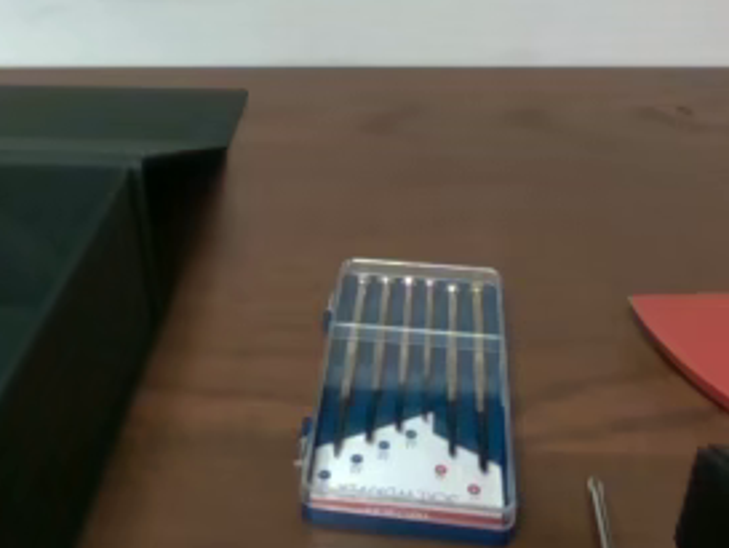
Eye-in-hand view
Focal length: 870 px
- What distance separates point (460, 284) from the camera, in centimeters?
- 38.6 cm.
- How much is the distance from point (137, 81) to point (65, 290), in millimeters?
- 342 mm.
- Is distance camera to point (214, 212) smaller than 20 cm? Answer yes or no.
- No.
